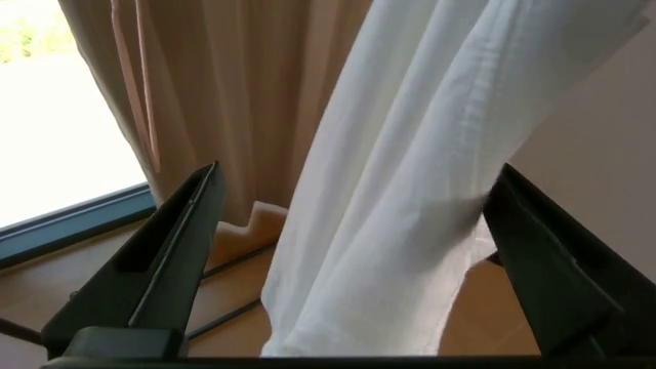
Which is farther away in this picture, point (x=486, y=332) or point (x=161, y=166)? point (x=486, y=332)
Is point (x=201, y=327) farther from the camera than point (x=611, y=227), or is it the other way around? point (x=611, y=227)
Who's farther from the camera here, point (x=206, y=41) or point (x=246, y=286)? point (x=246, y=286)
Checking: how far is point (x=628, y=181) from my camera right now? Roughly is fine. 1.2 metres
I need the actual distance from point (x=201, y=327) to point (x=611, y=227), not the on-screen one. Roughly is fine. 1.6 metres
Taking depth into account, what's the distance between point (x=206, y=41) and point (x=161, y=166)? Roughly is fine. 0.4 metres
Distance between point (x=628, y=181) and point (x=486, y=332) please
Roughly is fine. 0.8 metres
